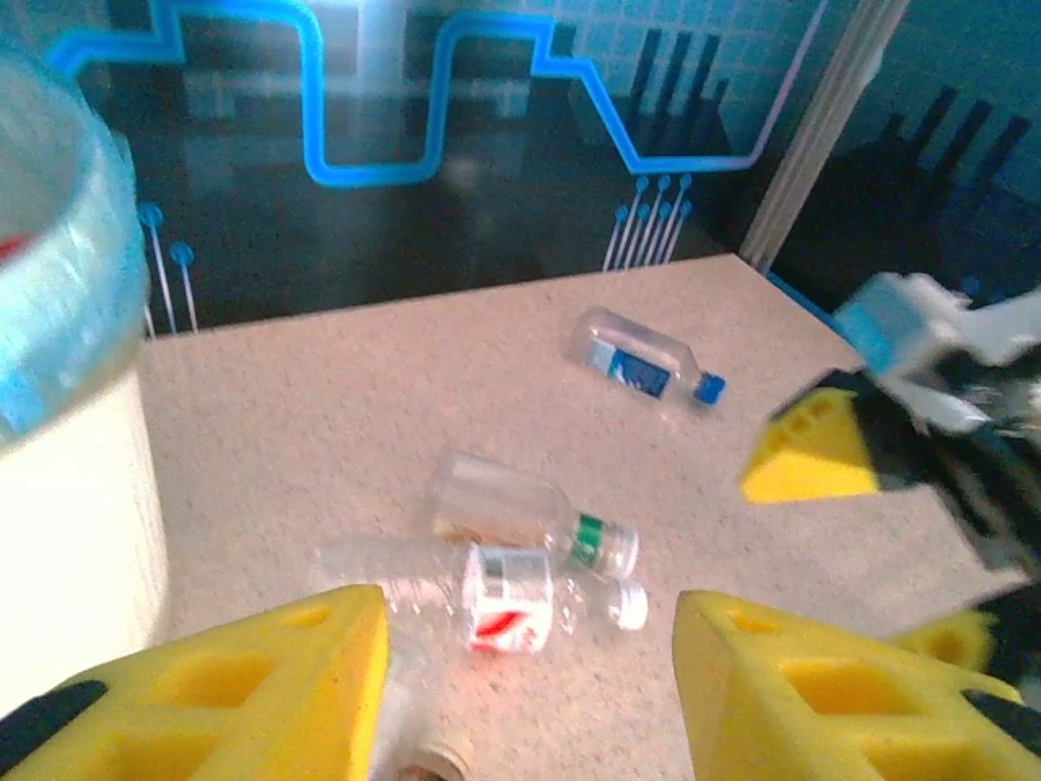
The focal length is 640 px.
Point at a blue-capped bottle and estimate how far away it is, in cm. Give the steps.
Position in the image: (620, 349)
Edge pixels: (574, 329), (719, 393)
Span in the image = √((719 − 574)² + (393 − 329)²) = 158 px
Real span ≈ 16.2 cm
Distance = focal length × real span / span in the image = 640 × 16.2 / 158 = 65.6 cm
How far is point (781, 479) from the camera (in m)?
0.286
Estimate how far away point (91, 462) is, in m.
0.240
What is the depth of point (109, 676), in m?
0.065
